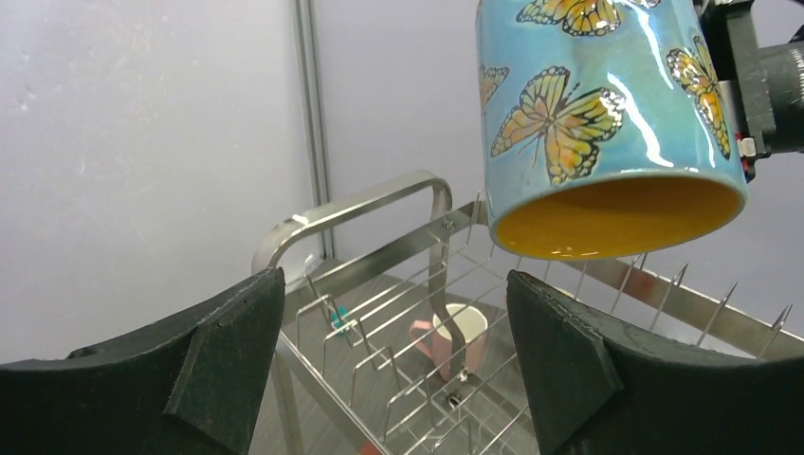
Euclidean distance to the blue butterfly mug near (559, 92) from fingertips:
85 millimeters.
